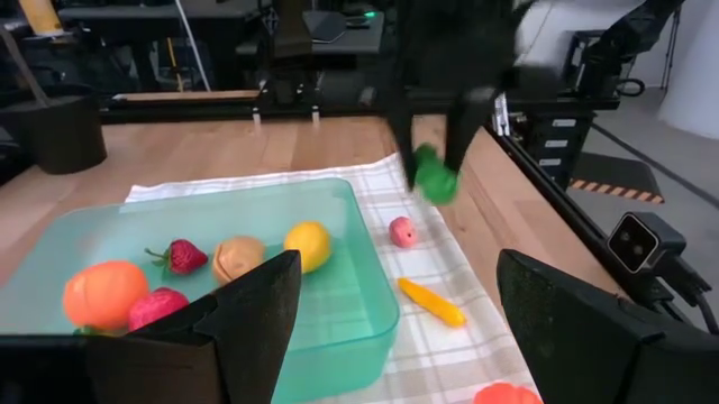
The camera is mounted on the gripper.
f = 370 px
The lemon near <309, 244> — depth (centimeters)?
32.6
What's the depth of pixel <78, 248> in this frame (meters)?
0.311
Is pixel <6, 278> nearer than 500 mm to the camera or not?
yes
